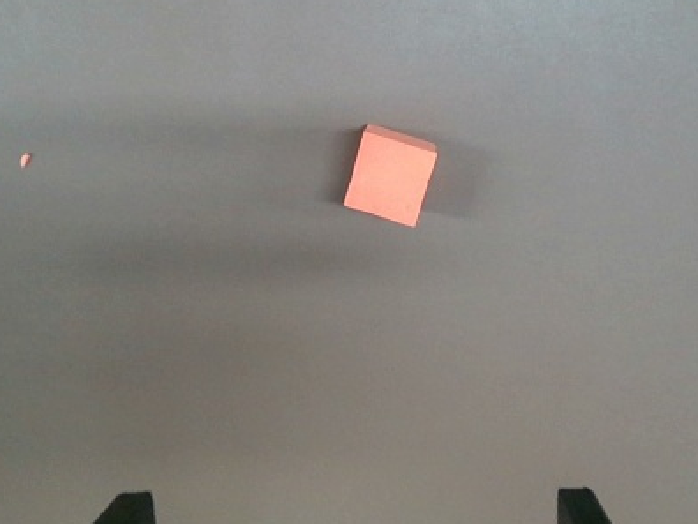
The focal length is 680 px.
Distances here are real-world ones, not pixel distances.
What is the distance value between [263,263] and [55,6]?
0.269 m

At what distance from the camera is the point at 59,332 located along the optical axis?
0.659m

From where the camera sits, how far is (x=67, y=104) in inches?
23.25

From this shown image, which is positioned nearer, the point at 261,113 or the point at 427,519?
the point at 261,113

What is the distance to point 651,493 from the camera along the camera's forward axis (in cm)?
65.9

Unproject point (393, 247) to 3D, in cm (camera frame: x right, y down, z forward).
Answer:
(4.1, -1.3, 60.5)

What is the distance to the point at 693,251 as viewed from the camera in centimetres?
57.9

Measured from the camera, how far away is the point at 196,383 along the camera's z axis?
0.663 m

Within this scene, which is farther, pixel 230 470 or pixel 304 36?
pixel 230 470

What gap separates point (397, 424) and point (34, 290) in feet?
1.180

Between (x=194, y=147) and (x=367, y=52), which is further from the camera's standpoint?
(x=194, y=147)

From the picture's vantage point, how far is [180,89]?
577mm

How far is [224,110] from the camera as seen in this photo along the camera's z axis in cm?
58.0

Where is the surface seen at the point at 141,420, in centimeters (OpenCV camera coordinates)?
(-20.0, 15.4, 68.1)

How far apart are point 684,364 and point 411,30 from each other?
39.1cm

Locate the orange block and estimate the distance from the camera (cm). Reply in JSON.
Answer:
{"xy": [392, 175], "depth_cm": 51.6}

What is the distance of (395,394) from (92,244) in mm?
308

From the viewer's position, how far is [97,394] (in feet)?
2.220
